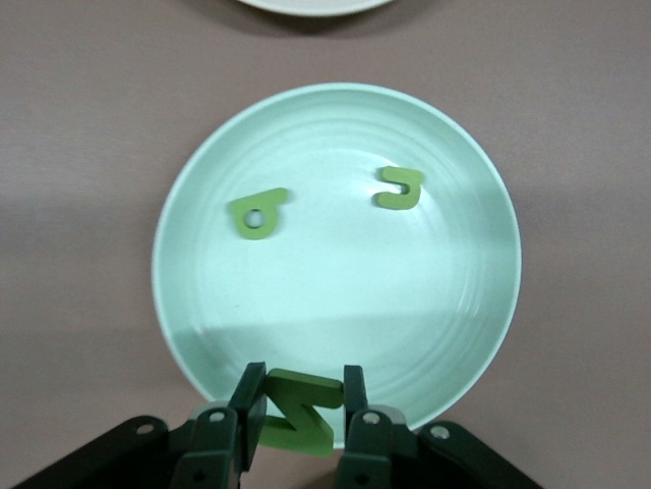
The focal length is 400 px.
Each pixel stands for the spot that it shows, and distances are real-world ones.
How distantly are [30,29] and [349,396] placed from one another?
239mm

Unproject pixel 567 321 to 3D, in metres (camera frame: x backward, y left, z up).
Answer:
(-0.260, -0.158, -0.048)

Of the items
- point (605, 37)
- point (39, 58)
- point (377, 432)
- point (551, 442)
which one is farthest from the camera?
point (551, 442)

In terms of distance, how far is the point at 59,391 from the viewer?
0.23 meters

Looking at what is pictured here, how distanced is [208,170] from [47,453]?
19.9 cm

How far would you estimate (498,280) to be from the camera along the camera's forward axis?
231 millimetres

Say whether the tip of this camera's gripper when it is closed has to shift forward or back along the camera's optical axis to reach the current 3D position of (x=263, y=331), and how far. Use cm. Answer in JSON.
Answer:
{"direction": "forward", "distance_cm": 6.8}

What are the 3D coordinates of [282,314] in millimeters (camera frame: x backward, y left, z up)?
(-233, 27, -39)

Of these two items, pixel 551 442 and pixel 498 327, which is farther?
pixel 551 442

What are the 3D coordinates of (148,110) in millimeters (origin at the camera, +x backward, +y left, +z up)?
(-214, 99, 75)

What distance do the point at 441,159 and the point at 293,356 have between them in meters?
0.14

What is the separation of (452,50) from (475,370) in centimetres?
18.7

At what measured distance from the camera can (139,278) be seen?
0.23 meters

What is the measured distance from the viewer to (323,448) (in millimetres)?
154

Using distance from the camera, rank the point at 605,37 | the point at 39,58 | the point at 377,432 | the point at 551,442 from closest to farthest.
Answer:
the point at 377,432 < the point at 39,58 < the point at 605,37 < the point at 551,442

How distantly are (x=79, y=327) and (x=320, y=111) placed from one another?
185 mm

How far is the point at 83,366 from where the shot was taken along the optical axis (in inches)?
9.10

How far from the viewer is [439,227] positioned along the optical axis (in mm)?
235

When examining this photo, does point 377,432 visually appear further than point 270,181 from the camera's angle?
No

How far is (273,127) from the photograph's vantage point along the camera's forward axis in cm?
20.5

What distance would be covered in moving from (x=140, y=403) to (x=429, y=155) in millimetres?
226

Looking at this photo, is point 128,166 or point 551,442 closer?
point 128,166

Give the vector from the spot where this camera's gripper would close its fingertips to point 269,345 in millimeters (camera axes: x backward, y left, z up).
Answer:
(-69, 25, 5)

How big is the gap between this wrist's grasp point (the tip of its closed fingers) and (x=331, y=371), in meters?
0.08

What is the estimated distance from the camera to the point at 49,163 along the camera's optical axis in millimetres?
213

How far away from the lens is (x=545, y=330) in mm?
259

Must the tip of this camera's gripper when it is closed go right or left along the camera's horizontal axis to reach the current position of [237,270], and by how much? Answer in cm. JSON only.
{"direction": "left", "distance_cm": 4.2}
